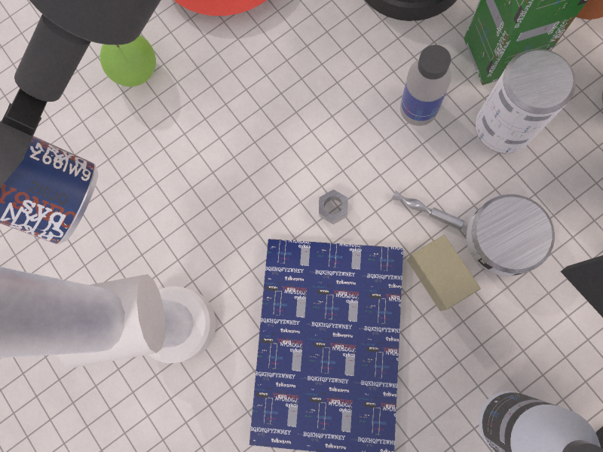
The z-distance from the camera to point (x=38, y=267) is 64.2 cm.
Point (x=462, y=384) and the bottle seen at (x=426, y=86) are 31.3 cm apart.
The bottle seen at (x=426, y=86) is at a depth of 55.0 cm.
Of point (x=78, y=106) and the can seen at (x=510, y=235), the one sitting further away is point (x=78, y=106).
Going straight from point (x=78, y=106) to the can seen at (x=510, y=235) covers 52.9 cm.
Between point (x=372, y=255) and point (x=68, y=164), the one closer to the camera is point (x=68, y=164).
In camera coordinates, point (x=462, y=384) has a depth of 58.1 cm.
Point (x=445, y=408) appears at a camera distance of 57.8 cm.
